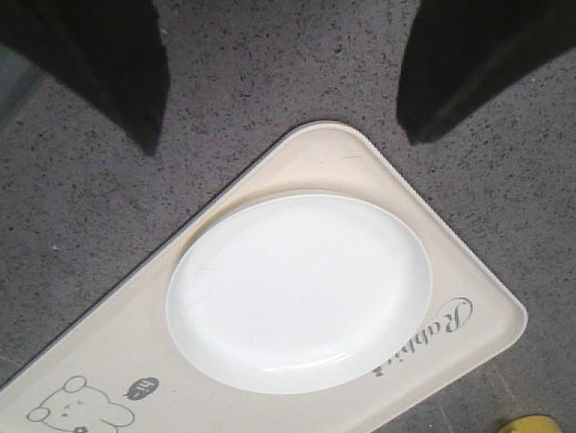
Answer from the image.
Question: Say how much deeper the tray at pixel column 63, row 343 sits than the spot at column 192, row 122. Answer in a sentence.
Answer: Along the viewing axis, the tray at pixel column 63, row 343 lies beyond the spot at column 192, row 122 by 7.8 centimeters.

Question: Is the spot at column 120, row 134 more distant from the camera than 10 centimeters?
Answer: Yes.

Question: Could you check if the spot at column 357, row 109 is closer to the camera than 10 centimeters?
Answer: No.

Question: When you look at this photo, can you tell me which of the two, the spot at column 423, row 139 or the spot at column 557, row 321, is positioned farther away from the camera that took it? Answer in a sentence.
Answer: Of the pair the spot at column 423, row 139 and the spot at column 557, row 321, the one farther out is the spot at column 557, row 321.

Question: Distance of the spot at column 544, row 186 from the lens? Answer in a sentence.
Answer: The picture puts the spot at column 544, row 186 at a depth of 36.7 centimeters.

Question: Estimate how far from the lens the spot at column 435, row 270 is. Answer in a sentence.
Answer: Relative to the camera, the spot at column 435, row 270 sits at a depth of 39.4 centimeters.

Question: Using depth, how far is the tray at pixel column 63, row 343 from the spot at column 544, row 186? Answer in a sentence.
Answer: From the tray at pixel column 63, row 343 to the spot at column 544, row 186 it is 35.2 centimeters.

